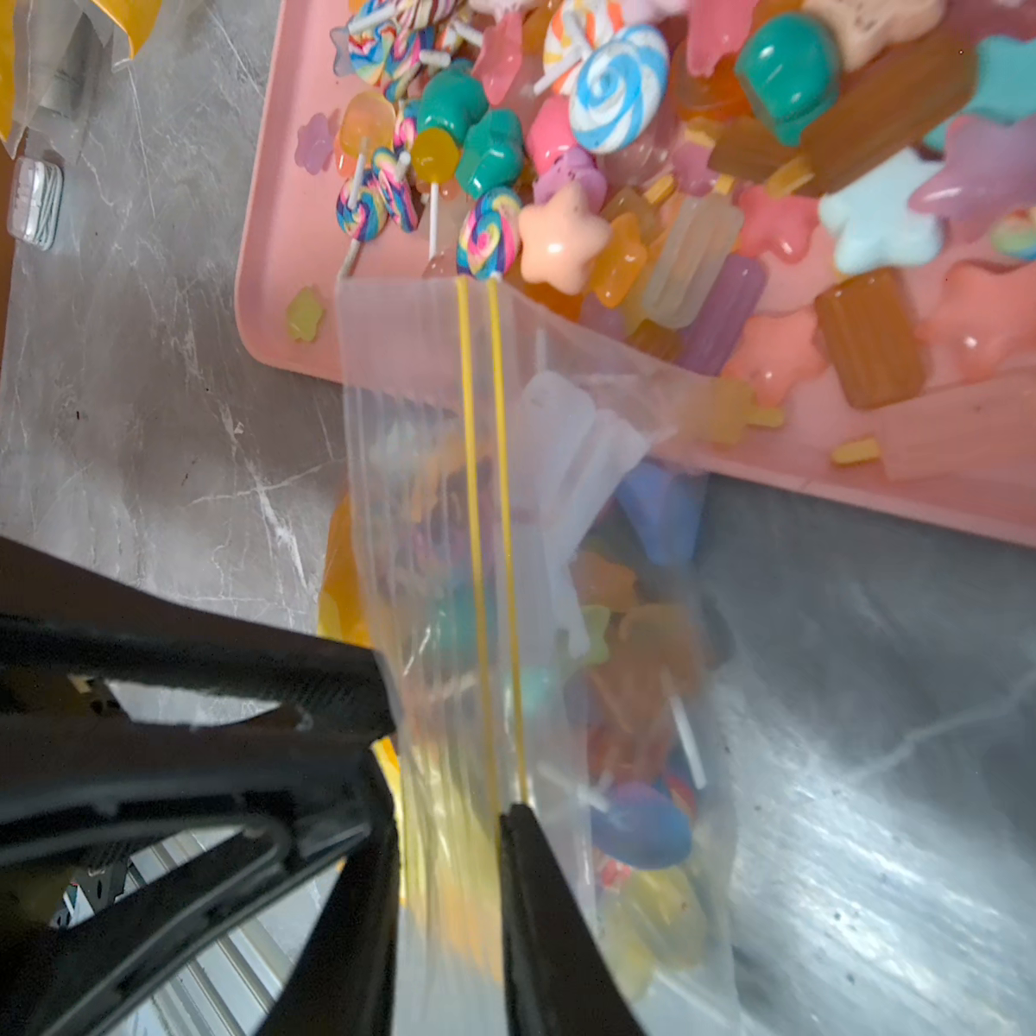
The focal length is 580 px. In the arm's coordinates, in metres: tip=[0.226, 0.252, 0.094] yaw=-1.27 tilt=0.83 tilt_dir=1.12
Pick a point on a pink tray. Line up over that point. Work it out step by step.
Pink tray: pixel (1015, 494)
Spot straight below the gripper: (641, 720)
Offset right in the image ≈ 0.077 m
Offset up in the image ≈ 0.055 m
Image right, in the arm's axes = (cos(yaw), sin(yaw)) = (cos(-1.27), sin(-1.27)) = (0.296, -0.955)
Image up, in the arm's axes = (-sin(yaw), cos(yaw)) = (0.955, 0.296)
Move = offset right × image right + offset up × image up = 0.077 × (0.296, -0.955) + 0.055 × (0.955, 0.296) = (0.075, -0.057) m
Goal = tip + move = (0.226, 0.252) + (0.075, -0.057) = (0.301, 0.195) m
Length of the move = √(0.075² + (-0.057)²) = 0.094 m
Already lined up (within 0.02 m)? 0.094 ≥ 0.02, so no
